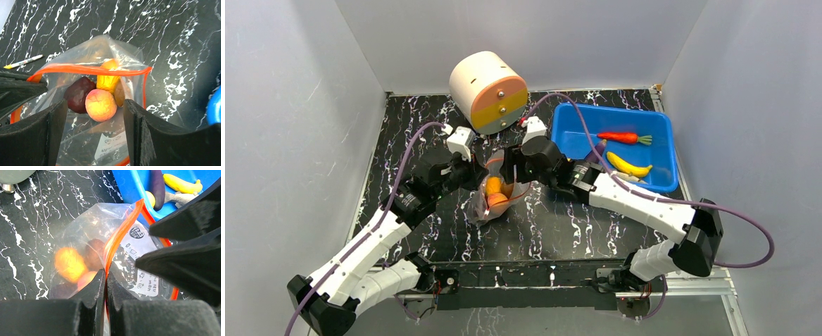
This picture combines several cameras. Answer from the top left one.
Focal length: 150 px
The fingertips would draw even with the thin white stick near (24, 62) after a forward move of 10.9 inches.
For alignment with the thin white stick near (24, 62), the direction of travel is left.
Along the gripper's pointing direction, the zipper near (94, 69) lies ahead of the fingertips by 0.9 inches.
